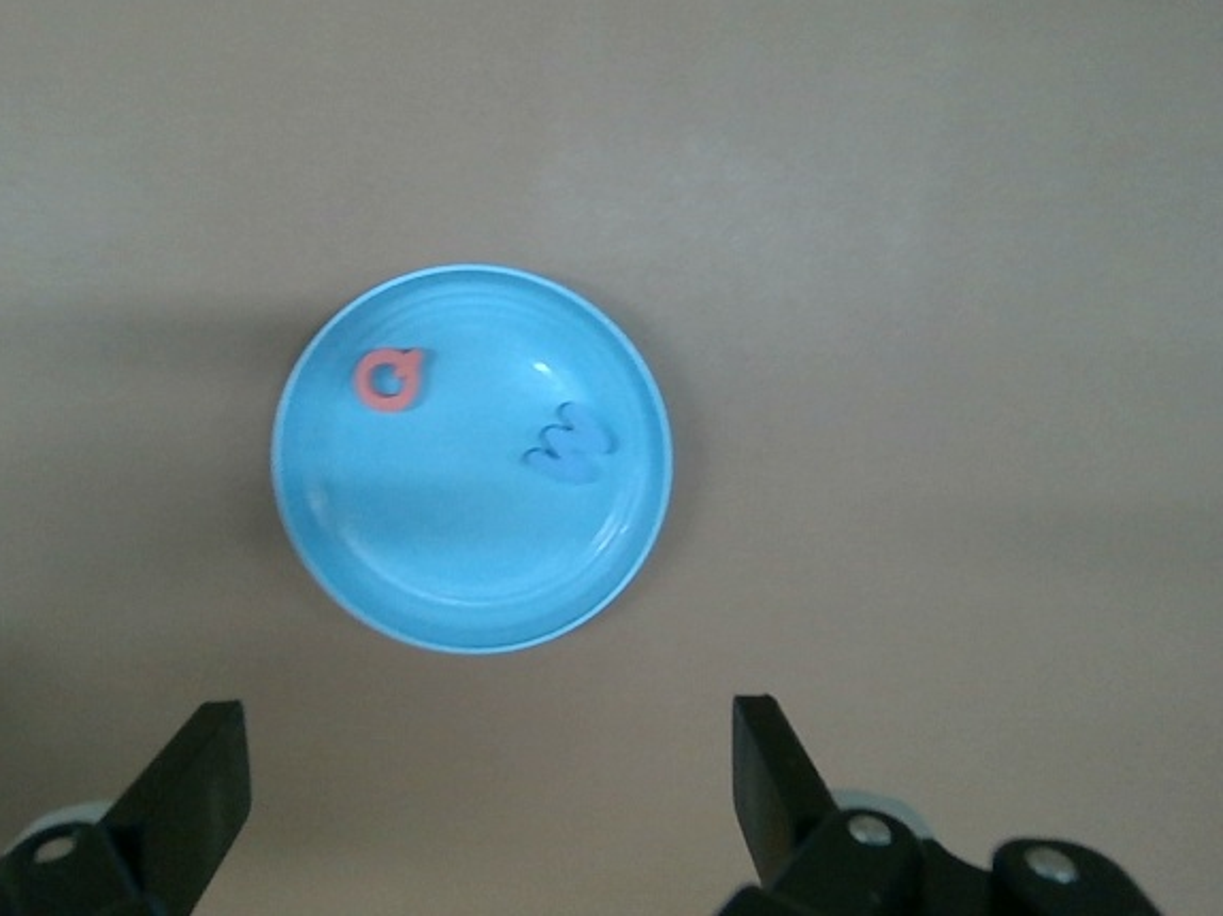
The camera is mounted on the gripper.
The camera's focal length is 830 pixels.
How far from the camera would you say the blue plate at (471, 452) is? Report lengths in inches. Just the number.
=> 16.8
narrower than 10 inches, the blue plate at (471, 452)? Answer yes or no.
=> Yes
